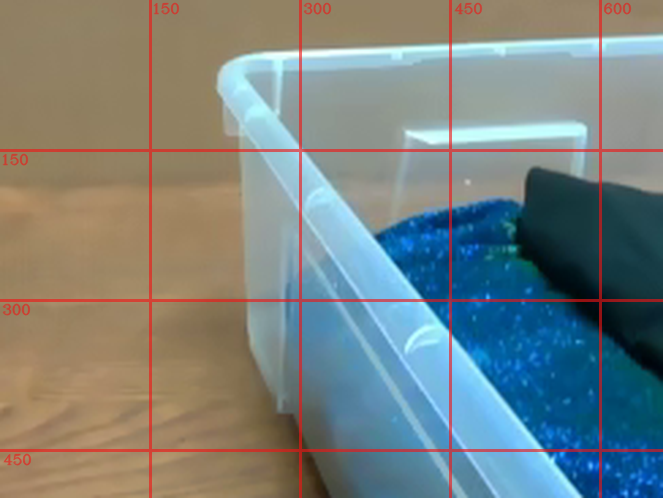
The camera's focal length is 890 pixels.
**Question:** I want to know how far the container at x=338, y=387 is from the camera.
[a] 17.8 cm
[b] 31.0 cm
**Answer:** b

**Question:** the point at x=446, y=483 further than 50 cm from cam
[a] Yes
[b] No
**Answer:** b

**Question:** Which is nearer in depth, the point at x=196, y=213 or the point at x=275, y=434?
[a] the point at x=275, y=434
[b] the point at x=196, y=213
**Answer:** a

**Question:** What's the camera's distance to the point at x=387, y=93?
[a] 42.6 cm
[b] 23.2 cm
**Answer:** a

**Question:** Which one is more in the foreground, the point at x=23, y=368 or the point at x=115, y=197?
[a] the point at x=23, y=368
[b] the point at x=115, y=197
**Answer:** a

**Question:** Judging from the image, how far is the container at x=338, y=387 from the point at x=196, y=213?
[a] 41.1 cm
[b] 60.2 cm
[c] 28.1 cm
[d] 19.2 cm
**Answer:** c

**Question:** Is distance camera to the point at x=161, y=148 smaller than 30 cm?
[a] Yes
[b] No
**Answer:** b

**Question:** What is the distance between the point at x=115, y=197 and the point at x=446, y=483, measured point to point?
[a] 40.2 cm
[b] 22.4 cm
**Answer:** a

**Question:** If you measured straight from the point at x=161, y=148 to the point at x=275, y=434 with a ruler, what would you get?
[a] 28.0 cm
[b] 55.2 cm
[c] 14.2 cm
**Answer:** a

